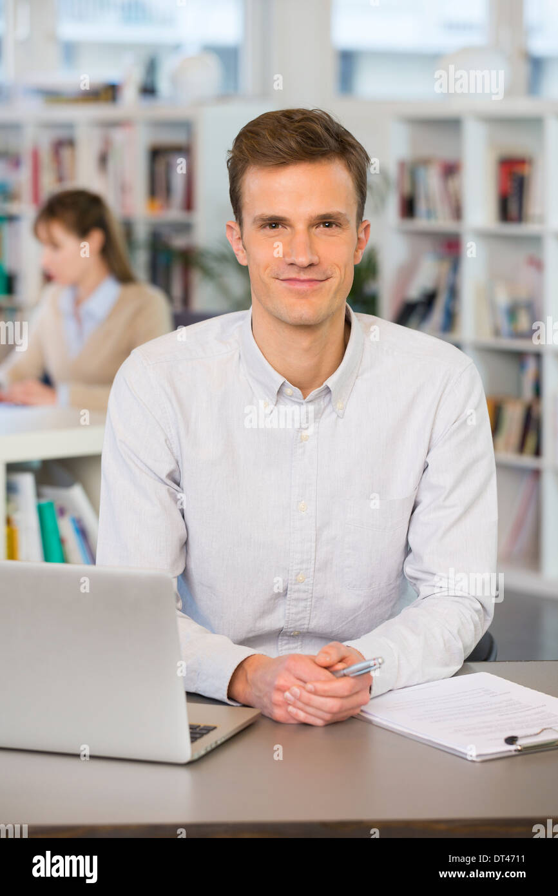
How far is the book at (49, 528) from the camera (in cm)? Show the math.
Edge pixels: (44, 500), (55, 563)
Physical span ≈ 14.6 cm
Span in the image = sqrt((55 - 44)^2 + (563 - 500)^2) = 64 px
Focal length ≈ 1150 px
Depth = focal length * physical span / span in the image = 1150 * 14.6 / 64 = 262.3 cm
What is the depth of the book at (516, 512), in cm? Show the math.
Edge pixels: (519, 468), (519, 568)
Physical span ≈ 42.3 cm
Span in the image = 568 - 468 = 100 px
Depth = focal length * physical span / span in the image = 1150 * 42.3 / 100 = 486.4 cm
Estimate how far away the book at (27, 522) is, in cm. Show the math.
Edge pixels: (25, 471), (26, 562)
Physical span ≈ 20.1 cm
Span in the image = sqrt((26 - 25)^2 + (562 - 471)^2) = 91 px
Depth = focal length * physical span / span in the image = 1150 * 20.1 / 91 = 254.0 cm
